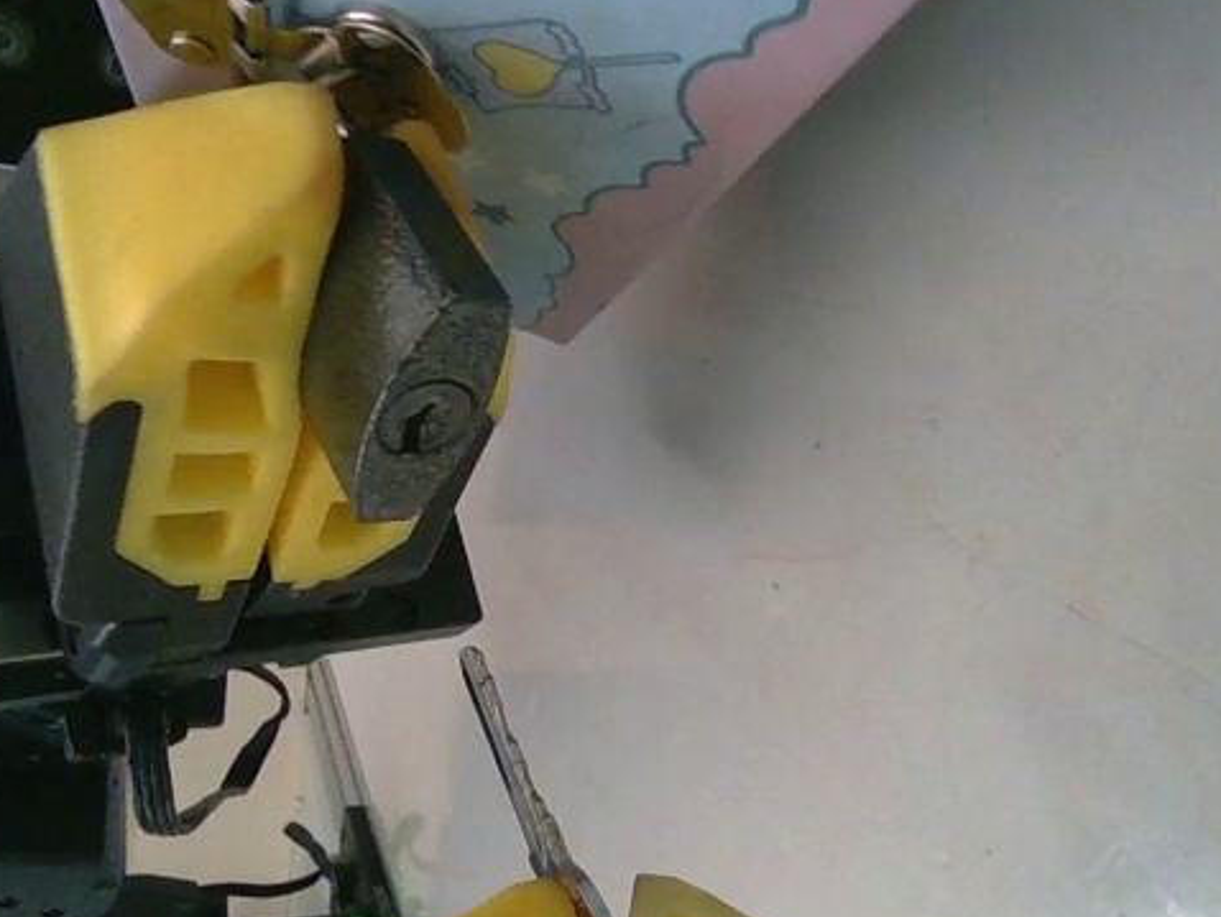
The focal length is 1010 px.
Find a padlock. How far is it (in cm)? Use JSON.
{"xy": [402, 351], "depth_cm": 10.1}
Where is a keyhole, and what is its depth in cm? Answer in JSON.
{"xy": [422, 425], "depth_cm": 11.0}
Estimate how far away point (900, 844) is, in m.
0.152
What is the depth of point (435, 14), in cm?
11.0
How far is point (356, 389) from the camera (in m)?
0.107
